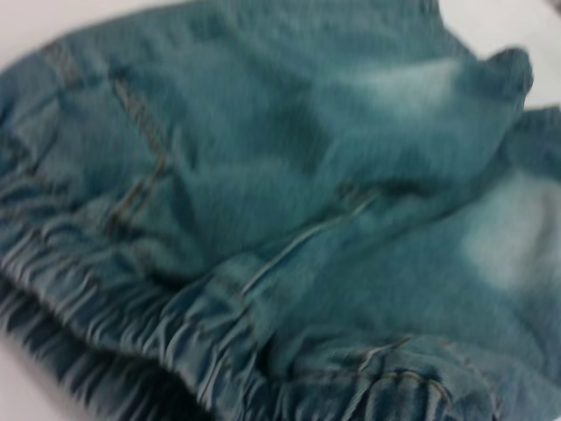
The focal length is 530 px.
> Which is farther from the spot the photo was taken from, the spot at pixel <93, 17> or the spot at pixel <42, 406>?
The spot at pixel <93, 17>.
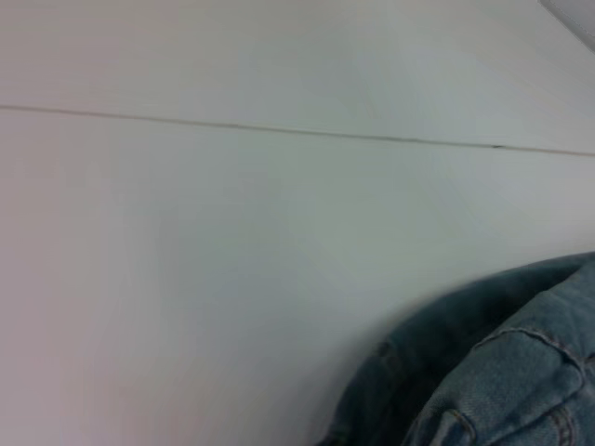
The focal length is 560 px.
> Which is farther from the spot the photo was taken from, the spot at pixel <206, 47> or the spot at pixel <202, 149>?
The spot at pixel <206, 47>.
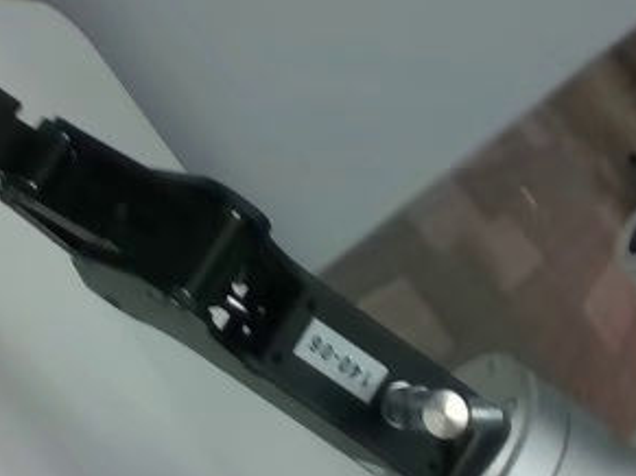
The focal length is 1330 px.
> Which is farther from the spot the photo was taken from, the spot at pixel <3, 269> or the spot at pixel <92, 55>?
The spot at pixel <92, 55>.
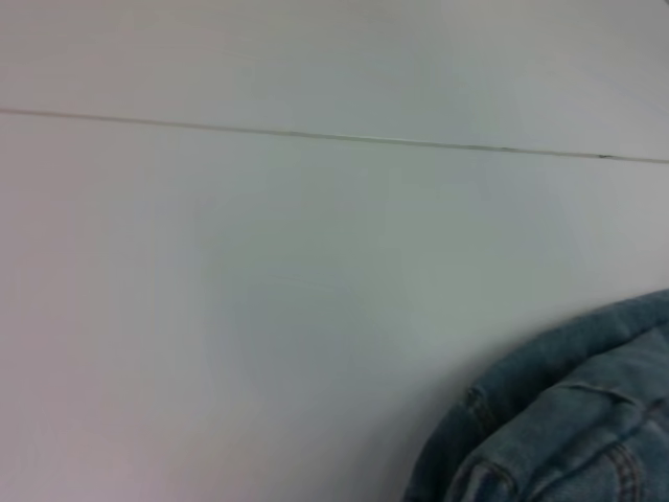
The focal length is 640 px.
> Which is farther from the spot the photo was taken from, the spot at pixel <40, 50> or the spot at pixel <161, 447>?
The spot at pixel <40, 50>.
